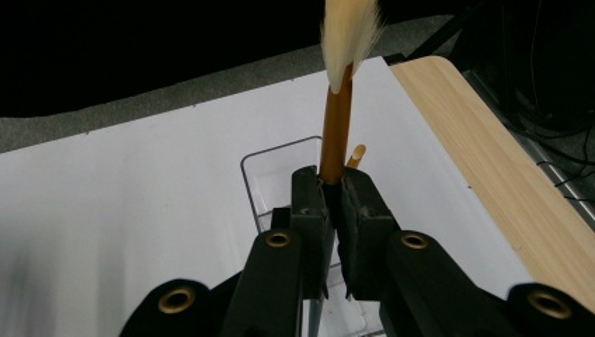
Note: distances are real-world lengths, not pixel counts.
distance from point (556, 149) to point (505, 68): 36.8 centimeters
point (505, 68) z distance from camera: 115.3 centimeters
depth of point (498, 256): 27.5 centimeters
point (556, 149) depth value: 115.7 centimeters
which farther point (68, 216) vs point (549, 155): point (549, 155)
point (576, 73) distance from viewpoint: 103.4 centimeters
point (334, 128) observed depth: 9.3 centimeters
point-to-point distance point (549, 155)–point (576, 73): 30.0 centimeters
